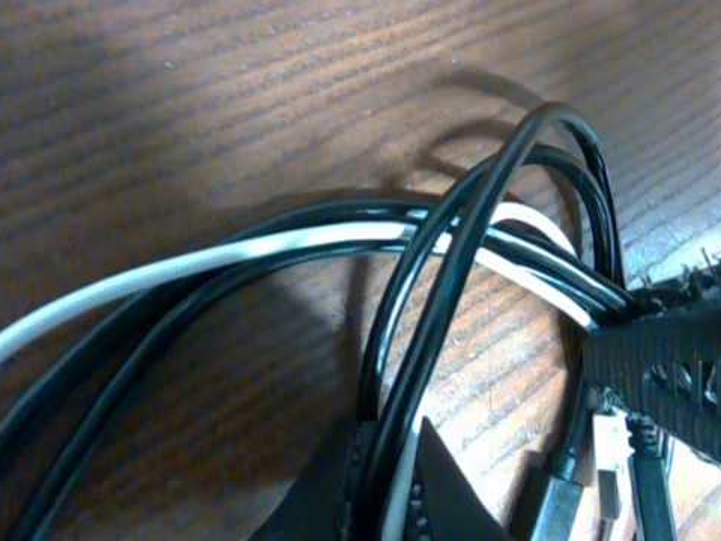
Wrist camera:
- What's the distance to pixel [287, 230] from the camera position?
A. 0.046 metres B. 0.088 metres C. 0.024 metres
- B. 0.088 metres
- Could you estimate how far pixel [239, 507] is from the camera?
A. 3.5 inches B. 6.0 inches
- A. 3.5 inches
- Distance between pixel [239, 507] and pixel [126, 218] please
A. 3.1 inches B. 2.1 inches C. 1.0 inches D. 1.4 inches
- B. 2.1 inches
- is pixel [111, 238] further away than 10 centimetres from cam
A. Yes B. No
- B. No
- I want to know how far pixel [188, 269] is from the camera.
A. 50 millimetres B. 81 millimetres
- B. 81 millimetres
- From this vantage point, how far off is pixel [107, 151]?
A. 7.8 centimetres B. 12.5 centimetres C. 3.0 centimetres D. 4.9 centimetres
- A. 7.8 centimetres
